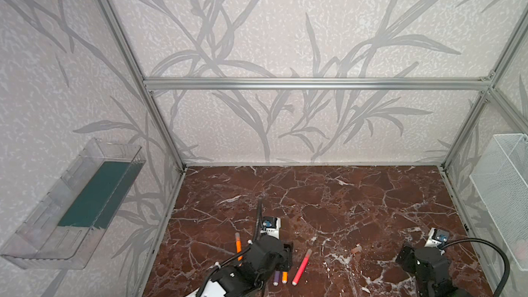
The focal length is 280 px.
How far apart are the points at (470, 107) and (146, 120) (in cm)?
121.4
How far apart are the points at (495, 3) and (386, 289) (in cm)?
90.6
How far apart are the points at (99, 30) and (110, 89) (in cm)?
15.7
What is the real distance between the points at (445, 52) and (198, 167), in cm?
104.6
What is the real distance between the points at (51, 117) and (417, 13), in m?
0.999
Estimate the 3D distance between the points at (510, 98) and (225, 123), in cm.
101.0
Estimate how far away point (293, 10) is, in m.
0.815
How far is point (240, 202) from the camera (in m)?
1.111
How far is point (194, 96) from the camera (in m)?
1.026
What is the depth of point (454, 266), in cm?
94.2
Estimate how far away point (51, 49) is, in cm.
63.7
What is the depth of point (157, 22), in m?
0.831
